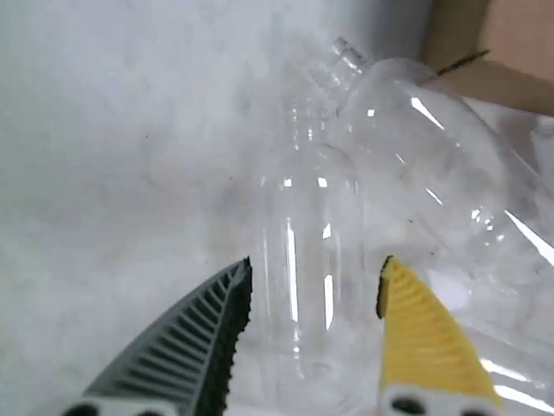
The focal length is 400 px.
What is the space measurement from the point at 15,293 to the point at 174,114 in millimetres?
104

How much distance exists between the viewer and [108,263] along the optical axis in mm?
176

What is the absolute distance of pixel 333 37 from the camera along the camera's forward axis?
0.571 ft

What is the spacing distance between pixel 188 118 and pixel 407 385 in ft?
0.446

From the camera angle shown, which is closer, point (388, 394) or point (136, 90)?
point (388, 394)

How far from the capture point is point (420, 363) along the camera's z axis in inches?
3.32

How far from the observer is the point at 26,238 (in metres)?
0.173

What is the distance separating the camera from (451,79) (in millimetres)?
159

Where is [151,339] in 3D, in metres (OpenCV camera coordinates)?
(-0.029, 0.030, 0.092)

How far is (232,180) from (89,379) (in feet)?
0.361

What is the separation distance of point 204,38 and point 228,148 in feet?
0.156

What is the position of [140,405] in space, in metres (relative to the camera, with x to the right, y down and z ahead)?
(-0.025, 0.036, 0.073)

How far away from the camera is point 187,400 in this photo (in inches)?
3.04

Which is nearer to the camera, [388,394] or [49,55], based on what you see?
[388,394]

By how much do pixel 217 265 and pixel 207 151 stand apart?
51mm

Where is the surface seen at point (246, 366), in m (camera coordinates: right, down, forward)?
(-0.014, 0.073, 0.184)

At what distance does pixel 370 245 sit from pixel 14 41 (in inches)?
6.95

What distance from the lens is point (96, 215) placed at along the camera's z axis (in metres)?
0.174

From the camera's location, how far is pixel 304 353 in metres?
0.184

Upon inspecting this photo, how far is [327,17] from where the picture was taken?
17.3 cm

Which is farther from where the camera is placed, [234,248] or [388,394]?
[234,248]
